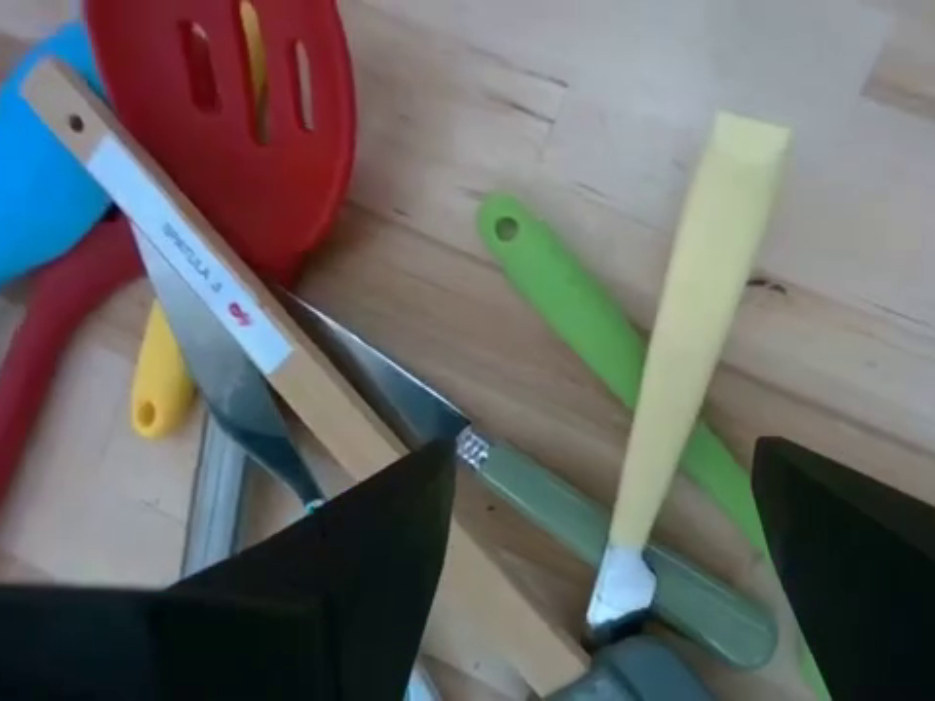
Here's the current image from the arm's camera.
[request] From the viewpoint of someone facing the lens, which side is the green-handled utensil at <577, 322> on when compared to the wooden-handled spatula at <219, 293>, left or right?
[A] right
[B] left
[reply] [B] left
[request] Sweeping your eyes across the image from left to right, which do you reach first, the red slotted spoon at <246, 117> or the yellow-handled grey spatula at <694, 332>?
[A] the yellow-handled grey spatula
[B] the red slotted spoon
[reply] [B] the red slotted spoon
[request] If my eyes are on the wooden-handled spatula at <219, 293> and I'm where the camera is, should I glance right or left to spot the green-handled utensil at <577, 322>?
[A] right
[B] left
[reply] [A] right
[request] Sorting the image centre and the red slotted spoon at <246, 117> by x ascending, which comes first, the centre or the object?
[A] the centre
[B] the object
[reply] [B] the object
